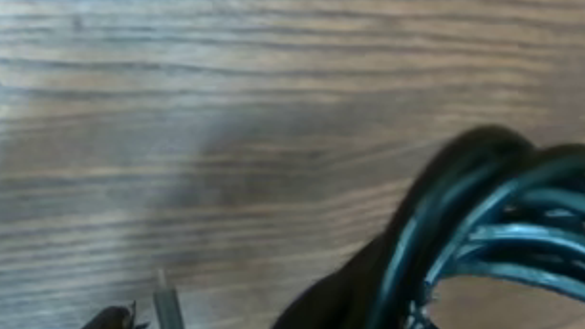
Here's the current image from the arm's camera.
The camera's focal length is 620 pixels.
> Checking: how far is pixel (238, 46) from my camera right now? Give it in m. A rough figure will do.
approx. 0.22 m
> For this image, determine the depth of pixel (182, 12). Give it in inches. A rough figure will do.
approx. 8 in
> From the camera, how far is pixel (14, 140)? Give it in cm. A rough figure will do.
approx. 20 cm
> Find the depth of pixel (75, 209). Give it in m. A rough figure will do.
approx. 0.21 m
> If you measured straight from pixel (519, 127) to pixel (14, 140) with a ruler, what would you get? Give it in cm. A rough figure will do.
approx. 20 cm
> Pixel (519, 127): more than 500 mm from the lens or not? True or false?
false
